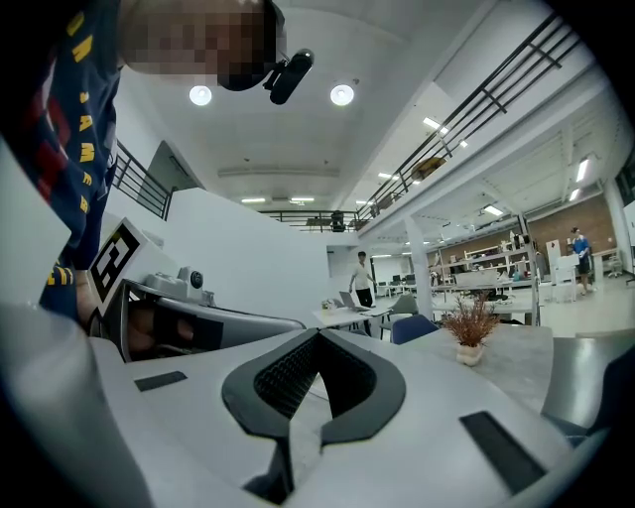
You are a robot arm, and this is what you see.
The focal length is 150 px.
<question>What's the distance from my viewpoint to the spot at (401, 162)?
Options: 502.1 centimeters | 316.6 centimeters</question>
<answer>502.1 centimeters</answer>
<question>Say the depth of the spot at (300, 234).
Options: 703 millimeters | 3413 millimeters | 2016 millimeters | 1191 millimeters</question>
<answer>3413 millimeters</answer>
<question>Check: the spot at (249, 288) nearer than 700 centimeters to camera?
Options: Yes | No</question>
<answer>Yes</answer>
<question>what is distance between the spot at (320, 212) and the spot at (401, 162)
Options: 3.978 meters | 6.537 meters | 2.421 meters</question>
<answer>3.978 meters</answer>
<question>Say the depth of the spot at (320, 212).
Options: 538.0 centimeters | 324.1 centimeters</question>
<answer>538.0 centimeters</answer>
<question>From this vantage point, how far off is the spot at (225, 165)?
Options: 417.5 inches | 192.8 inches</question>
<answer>192.8 inches</answer>
